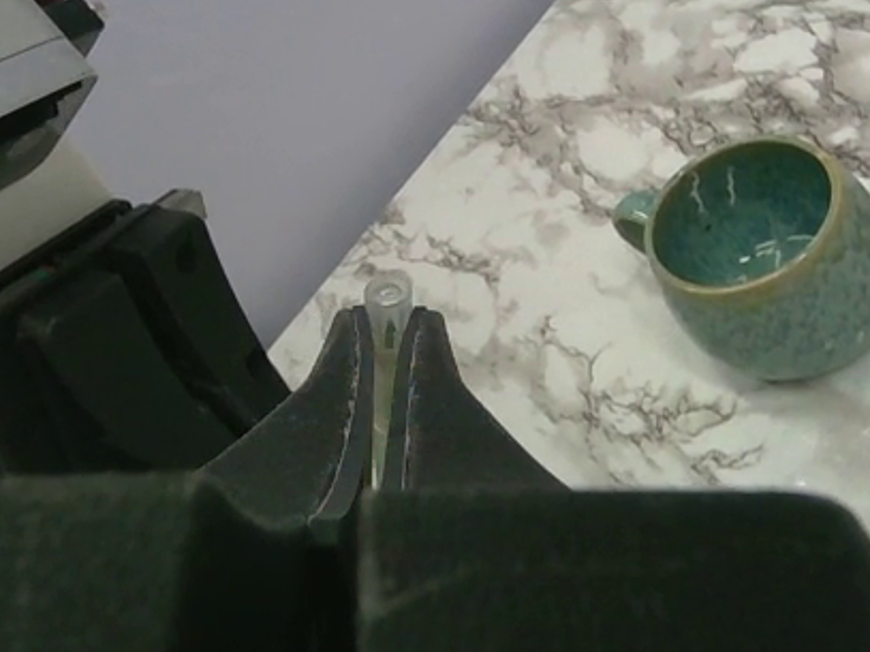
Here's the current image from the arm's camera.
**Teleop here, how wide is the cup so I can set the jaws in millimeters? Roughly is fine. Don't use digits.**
ninety-nine millimetres

